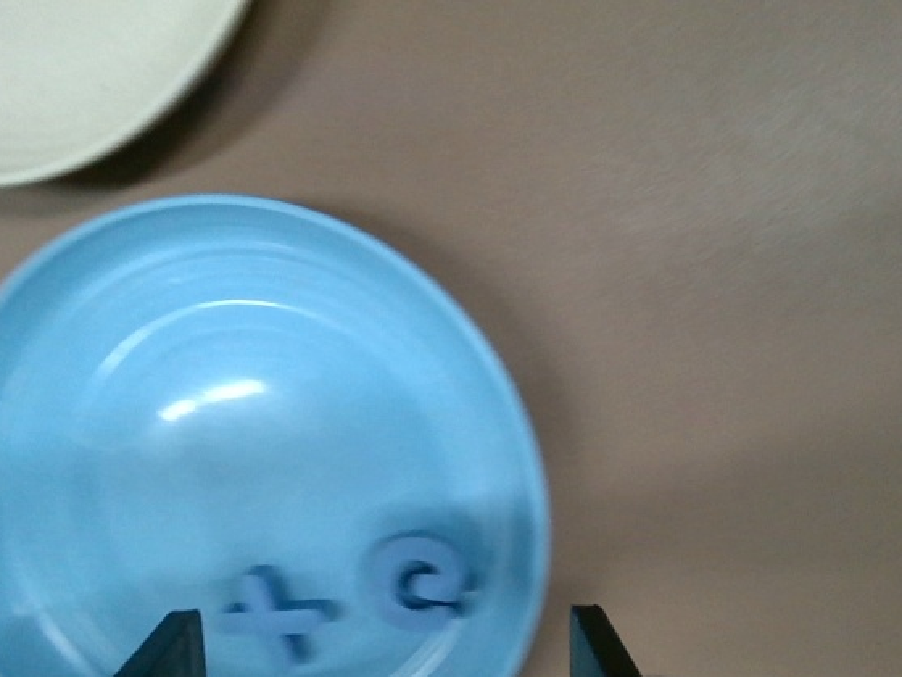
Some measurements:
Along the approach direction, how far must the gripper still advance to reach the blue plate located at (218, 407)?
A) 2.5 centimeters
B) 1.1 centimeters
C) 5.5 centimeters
C)
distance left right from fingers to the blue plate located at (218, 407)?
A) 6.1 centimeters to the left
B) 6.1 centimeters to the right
A)
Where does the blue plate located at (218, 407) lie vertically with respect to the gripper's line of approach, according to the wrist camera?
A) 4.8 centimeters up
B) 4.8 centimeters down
A)
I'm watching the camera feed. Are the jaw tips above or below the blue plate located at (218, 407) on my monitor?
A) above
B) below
B)
